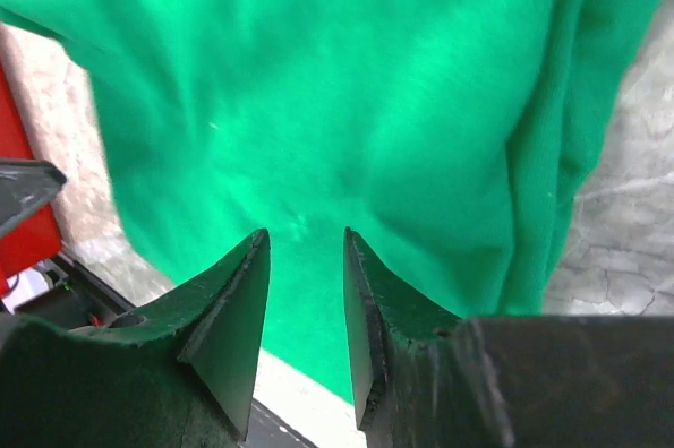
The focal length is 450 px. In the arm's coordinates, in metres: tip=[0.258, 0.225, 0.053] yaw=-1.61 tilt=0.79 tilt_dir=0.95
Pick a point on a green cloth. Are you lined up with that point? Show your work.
Green cloth: at (400, 79)
Spot straight below the gripper: (346, 214)
Error right in the image ≈ 0.024 m
Error up in the image ≈ 0.055 m
Image right, in the arm's axes = (cos(yaw), sin(yaw)) = (cos(-1.61), sin(-1.61)) = (-0.039, -0.999)
Image up, in the arm's axes = (-sin(yaw), cos(yaw)) = (0.999, -0.039)
Move = error right · image right + error up · image up = 0.024 · (-0.039, -0.999) + 0.055 · (0.999, -0.039) = (0.054, -0.026) m
Target = tip + move = (0.258, 0.225) + (0.054, -0.026) = (0.312, 0.199) m
Length of the move = √(0.054² + (-0.026)²) = 0.060 m
Lined up (within 0.02 m)? 0.060 ≥ 0.02, so no
